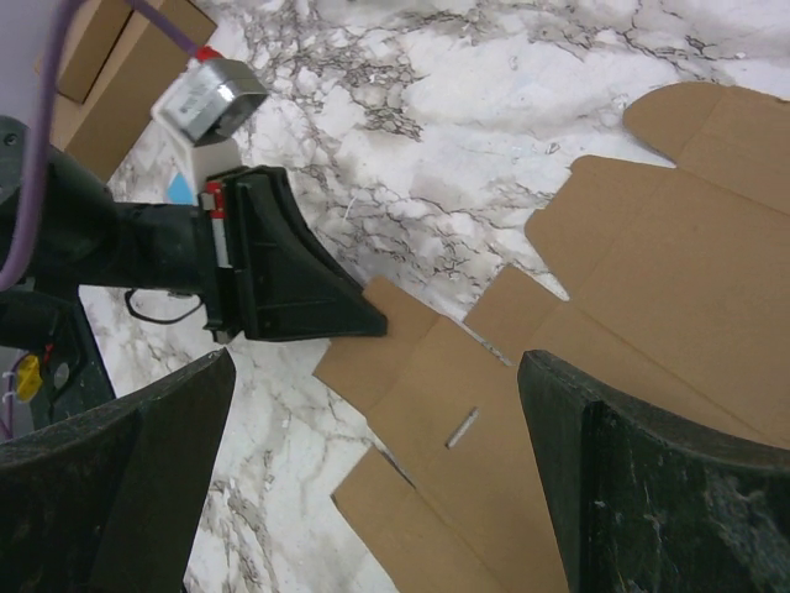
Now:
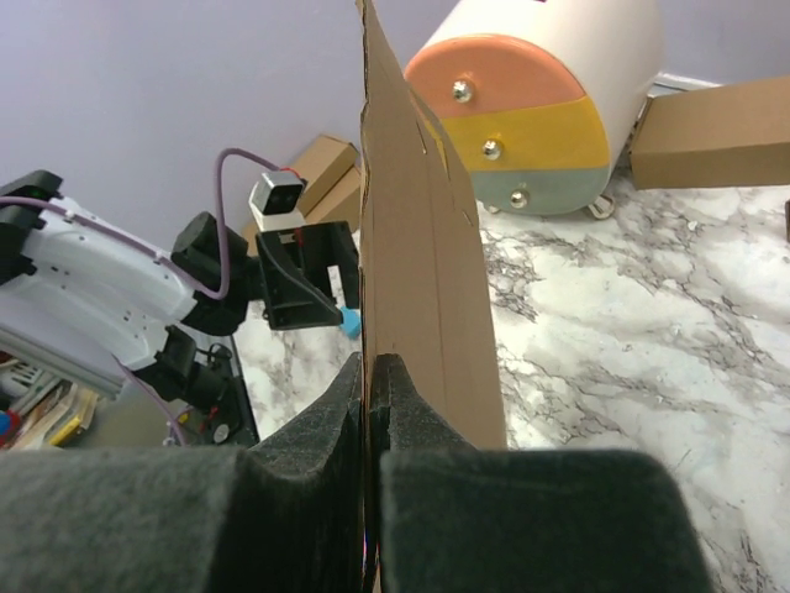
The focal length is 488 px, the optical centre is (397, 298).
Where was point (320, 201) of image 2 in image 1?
[120, 37]
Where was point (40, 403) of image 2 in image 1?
out of view
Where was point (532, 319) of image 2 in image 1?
[416, 137]
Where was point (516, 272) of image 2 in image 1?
[388, 76]
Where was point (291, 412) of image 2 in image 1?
[138, 331]
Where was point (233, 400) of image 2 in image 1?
[71, 331]
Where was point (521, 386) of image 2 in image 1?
[411, 235]
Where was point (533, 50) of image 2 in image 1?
out of view
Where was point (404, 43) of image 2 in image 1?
out of view
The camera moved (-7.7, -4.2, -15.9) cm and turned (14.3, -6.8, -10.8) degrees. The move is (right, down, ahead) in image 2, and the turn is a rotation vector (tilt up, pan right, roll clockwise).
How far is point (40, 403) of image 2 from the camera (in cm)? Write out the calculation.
Same point in image 1: out of view, so can't triangulate
Estimated depth ~ 103.7 cm
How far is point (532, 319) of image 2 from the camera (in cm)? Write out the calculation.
Same point in image 1: (416, 137)
Lens distortion: small
Corrected for the turn = (416, 137) rotated by (-14.3, 6.8, 10.8) degrees = (490, 274)
Disparity in y = 274 - 319 = -45 px
Pixels from centre = 274 - 298 = -24 px
Depth = (focal length * move down - pixels from centre * move ahead) / disparity = (488 * (-4.2) - (-24) * (-15.9)) / (-45) = (-2049.6 - 381.6) / (-45) = -2431.2 / (-45) = 54.0 cm
